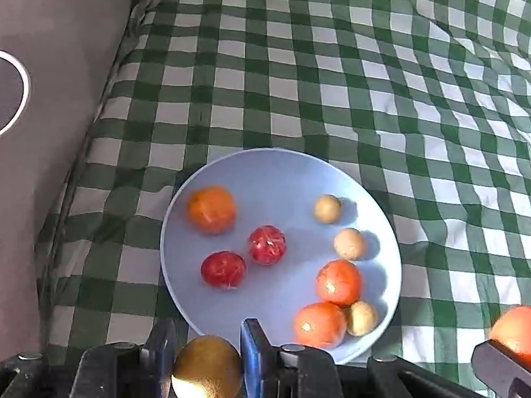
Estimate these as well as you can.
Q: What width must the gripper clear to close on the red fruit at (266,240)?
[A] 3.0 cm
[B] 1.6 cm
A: [A]
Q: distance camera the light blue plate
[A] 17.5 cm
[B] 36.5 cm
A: [B]
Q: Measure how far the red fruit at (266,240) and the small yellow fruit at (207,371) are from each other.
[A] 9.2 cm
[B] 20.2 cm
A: [B]
